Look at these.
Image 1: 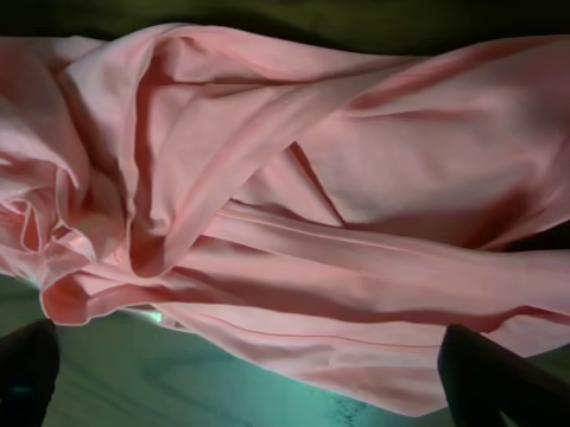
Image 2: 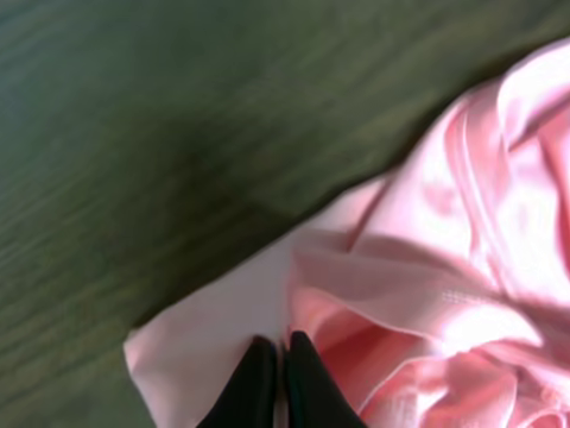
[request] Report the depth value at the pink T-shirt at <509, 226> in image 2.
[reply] It's 0.166m away.
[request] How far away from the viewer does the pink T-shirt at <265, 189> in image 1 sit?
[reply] I'd say 0.207m.
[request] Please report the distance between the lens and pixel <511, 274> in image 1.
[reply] The depth is 0.162m.
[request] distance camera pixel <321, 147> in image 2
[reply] Somewhere near 0.201m.
